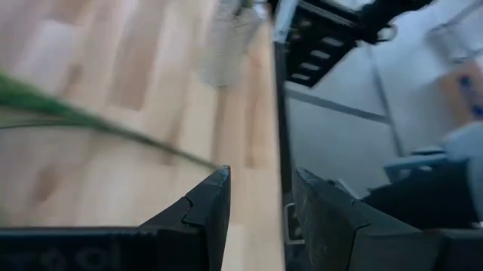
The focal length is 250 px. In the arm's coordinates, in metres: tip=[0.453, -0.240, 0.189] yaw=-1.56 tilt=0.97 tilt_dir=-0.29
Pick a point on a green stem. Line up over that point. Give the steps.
Green stem: pixel (75, 117)
Where the gripper would land: (184, 242)
Gap right in the picture ≈ -0.132 m
Gap up in the picture ≈ 0.113 m
Picture right, in the arm's axes = (cos(yaw), sin(yaw)) = (cos(-1.56), sin(-1.56)) = (0.011, -1.000)
Picture up, in the arm's axes = (-sin(yaw), cos(yaw)) = (1.000, 0.011)
Move = gap right · picture right + gap up · picture up = -0.132 · (0.011, -1.000) + 0.113 · (1.000, 0.011) = (0.112, 0.133) m
Target = tip + move = (0.453, -0.240) + (0.112, 0.133) = (0.565, -0.107) m
Distance to move = √(0.112² + 0.133²) = 0.174 m
Lined up to begin with (within 0.02 m)? 0.174 ≥ 0.02, so no
